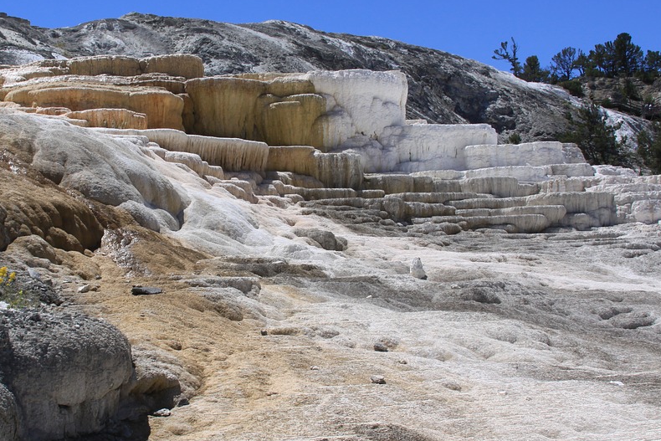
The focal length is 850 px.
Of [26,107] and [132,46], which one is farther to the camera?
[132,46]

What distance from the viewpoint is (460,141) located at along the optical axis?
22.0 meters

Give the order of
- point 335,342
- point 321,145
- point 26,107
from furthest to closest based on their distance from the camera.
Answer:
point 321,145 → point 26,107 → point 335,342

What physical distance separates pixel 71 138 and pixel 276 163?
9148mm

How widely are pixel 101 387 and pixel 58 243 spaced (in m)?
4.10

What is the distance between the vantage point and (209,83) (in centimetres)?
2096

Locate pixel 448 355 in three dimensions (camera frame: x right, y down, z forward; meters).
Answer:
(0.89, 1.03, 6.66)

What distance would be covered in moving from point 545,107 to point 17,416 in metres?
41.2

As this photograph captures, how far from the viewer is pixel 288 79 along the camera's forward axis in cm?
2235

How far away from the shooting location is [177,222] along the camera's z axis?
11.0 metres

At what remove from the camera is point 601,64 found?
2037 inches

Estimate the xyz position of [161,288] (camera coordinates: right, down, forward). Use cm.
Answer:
(-147, 59, 734)

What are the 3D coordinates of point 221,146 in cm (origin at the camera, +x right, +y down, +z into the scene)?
(-229, -154, 1773)

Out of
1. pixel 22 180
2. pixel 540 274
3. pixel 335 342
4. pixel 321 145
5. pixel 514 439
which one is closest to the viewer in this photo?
pixel 514 439

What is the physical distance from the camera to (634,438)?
16.0 ft

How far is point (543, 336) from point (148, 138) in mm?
10379

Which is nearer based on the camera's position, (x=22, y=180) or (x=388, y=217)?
(x=22, y=180)

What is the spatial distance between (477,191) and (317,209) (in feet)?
14.4

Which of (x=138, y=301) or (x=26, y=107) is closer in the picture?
(x=138, y=301)

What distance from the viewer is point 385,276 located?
10.1 metres

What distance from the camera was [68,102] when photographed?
17630 millimetres

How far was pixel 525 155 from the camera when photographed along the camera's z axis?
69.5ft

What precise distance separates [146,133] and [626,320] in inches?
399
